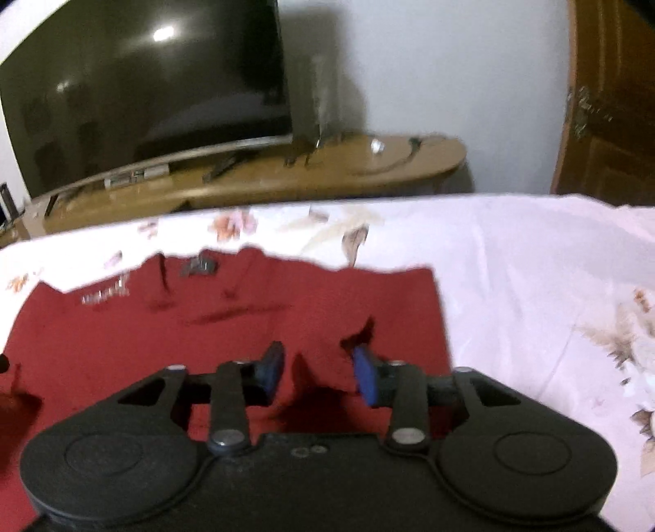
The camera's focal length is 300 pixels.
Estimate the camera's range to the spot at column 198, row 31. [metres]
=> I'd say 0.513 m.
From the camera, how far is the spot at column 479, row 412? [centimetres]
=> It's about 6.1 cm away.
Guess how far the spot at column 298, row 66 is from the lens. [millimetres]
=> Roughly 675 mm from the viewpoint.
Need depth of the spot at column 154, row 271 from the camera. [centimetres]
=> Approximately 27.5 cm.
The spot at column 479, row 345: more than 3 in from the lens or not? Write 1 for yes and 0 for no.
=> 1
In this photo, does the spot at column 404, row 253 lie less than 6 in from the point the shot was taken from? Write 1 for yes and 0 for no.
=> 0
